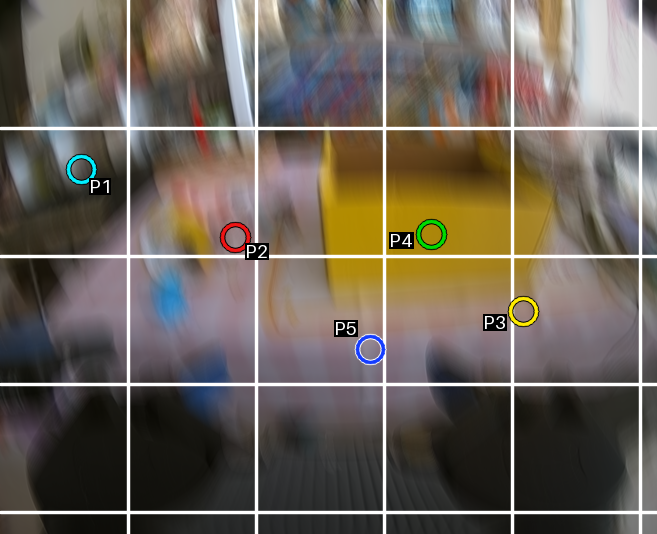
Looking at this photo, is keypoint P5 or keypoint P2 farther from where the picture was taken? Keypoint P2.
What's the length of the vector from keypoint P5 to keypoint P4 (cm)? 12.3 cm.
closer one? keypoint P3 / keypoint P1 Keypoint P3.
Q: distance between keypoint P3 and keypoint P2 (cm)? 37.4 cm.
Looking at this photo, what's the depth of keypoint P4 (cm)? 27.2 cm.
